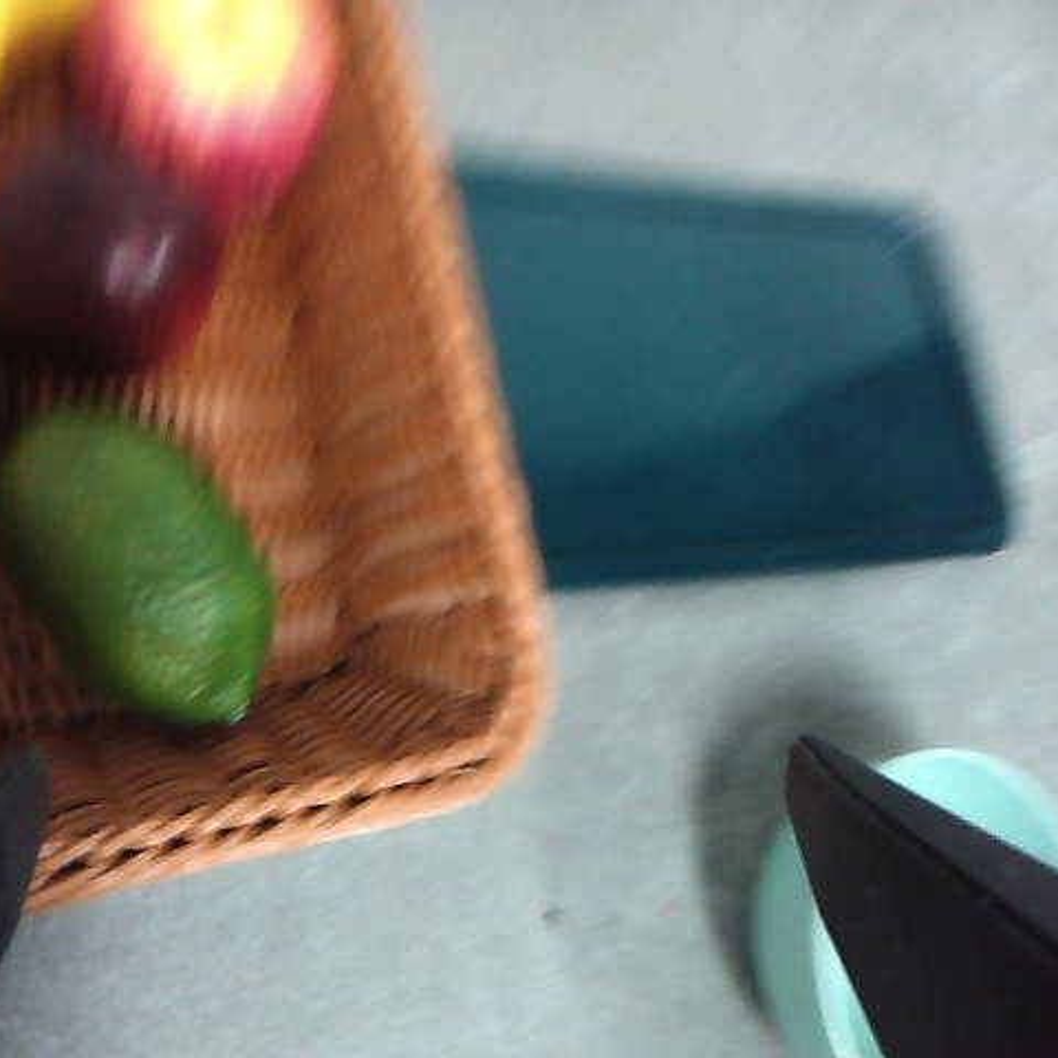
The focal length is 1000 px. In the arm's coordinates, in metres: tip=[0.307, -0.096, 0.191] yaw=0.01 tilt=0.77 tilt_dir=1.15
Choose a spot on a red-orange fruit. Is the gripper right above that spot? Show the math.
Red-orange fruit: pixel (219, 76)
Going straight down, the gripper lands at: (239, 812)
Offset right in the picture: about -0.018 m
Offset up in the picture: about 0.181 m
Picture right, in the arm's axes = (cos(yaw), sin(yaw)) = (cos(0.01), sin(0.01)) = (1.000, 0.010)
Picture up, in the arm's axes = (-sin(yaw), cos(yaw)) = (-0.010, 1.000)
Move = offset right * picture right + offset up * picture up = -0.018 * (1.000, 0.010) + 0.181 * (-0.010, 1.000) = (-0.020, 0.181) m
New position = tip + move = (0.307, -0.096) + (-0.020, 0.181) = (0.287, 0.085) m
Length of the move = sqrt((-0.020)^2 + 0.181^2) = 0.182 m
Lined up (within 0.02 m)? 0.182 >= 0.02, so no
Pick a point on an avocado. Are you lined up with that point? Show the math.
Avocado: pixel (135, 565)
Going straight down, the gripper lands at: (239, 812)
Offset right in the picture: about -0.026 m
Offset up in the picture: about 0.055 m
Picture right, in the arm's axes = (cos(yaw), sin(yaw)) = (cos(0.01), sin(0.01)) = (1.000, 0.010)
Picture up, in the arm's axes = (-sin(yaw), cos(yaw)) = (-0.010, 1.000)
Move = offset right * picture right + offset up * picture up = -0.026 * (1.000, 0.010) + 0.055 * (-0.010, 1.000) = (-0.027, 0.055) m
New position = tip + move = (0.307, -0.096) + (-0.027, 0.055) = (0.280, -0.041) m
Length of the move = sqrt((-0.027)^2 + 0.055^2) = 0.061 m
Lined up (within 0.02 m)? 0.061 >= 0.02, so no
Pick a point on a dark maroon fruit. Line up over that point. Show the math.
Dark maroon fruit: pixel (87, 245)
Going straight down, the gripper lands at: (239, 812)
Offset right in the picture: about -0.045 m
Offset up in the picture: about 0.128 m
Picture right, in the arm's axes = (cos(yaw), sin(yaw)) = (cos(0.01), sin(0.01)) = (1.000, 0.010)
Picture up, in the arm's axes = (-sin(yaw), cos(yaw)) = (-0.010, 1.000)
Move = offset right * picture right + offset up * picture up = -0.045 * (1.000, 0.010) + 0.128 * (-0.010, 1.000) = (-0.046, 0.128) m
New position = tip + move = (0.307, -0.096) + (-0.046, 0.128) = (0.261, 0.032) m
Length of the move = sqrt((-0.046)^2 + 0.128^2) = 0.136 m
Lined up already (within 0.02 m)? 0.136 >= 0.02, so no
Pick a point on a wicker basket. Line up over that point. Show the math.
Wicker basket: pixel (461, 472)
Going straight down, the gripper lands at: (239, 812)
Offset right in the picture: about 0.055 m
Offset up in the picture: about 0.088 m
Picture right, in the arm's axes = (cos(yaw), sin(yaw)) = (cos(0.01), sin(0.01)) = (1.000, 0.010)
Picture up, in the arm's axes = (-sin(yaw), cos(yaw)) = (-0.010, 1.000)
Move = offset right * picture right + offset up * picture up = 0.055 * (1.000, 0.010) + 0.088 * (-0.010, 1.000) = (0.054, 0.089) m
New position = tip + move = (0.307, -0.096) + (0.054, 0.089) = (0.361, -0.007) m
Length of the move = sqrt(0.054^2 + 0.089^2) = 0.104 m
Lined up already (within 0.02 m)? 0.104 >= 0.02, so no
